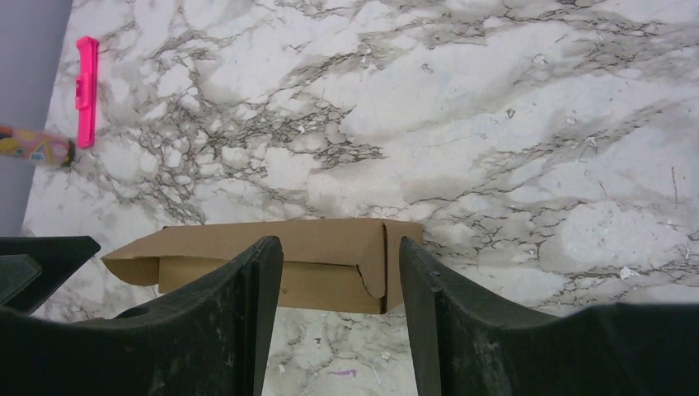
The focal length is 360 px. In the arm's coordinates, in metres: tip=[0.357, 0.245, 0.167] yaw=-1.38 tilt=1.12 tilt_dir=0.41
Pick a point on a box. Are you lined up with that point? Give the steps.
Box: at (340, 276)
Going straight down, the gripper lands at: (371, 250)
Gap right in the picture ≈ -0.023 m
Gap up in the picture ≈ -0.013 m
Picture right, in the arm's axes = (cos(yaw), sin(yaw)) = (cos(-1.38), sin(-1.38)) = (0.190, -0.982)
Picture up, in the arm's axes = (-sin(yaw), cos(yaw)) = (0.982, 0.190)
Move = gap right × picture right + gap up × picture up = -0.023 × (0.190, -0.982) + (-0.013) × (0.982, 0.190) = (-0.017, 0.020) m
Target = tip + move = (0.357, 0.245) + (-0.017, 0.020) = (0.340, 0.265) m
Length of the move = √((-0.017)² + 0.020²) = 0.026 m
Lined up (within 0.02 m)? 0.026 ≥ 0.02, so no
